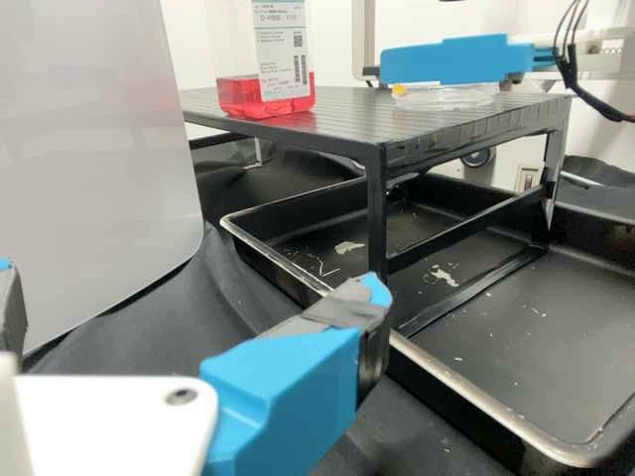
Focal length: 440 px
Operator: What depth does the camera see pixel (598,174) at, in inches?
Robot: Approximately 25.9 inches
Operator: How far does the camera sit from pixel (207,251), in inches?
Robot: Approximately 18.0 inches
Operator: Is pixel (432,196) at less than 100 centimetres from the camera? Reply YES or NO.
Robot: YES
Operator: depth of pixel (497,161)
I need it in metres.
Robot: Approximately 0.586 metres
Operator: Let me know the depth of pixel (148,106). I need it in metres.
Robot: Approximately 0.391 metres
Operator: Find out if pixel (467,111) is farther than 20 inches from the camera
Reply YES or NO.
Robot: NO
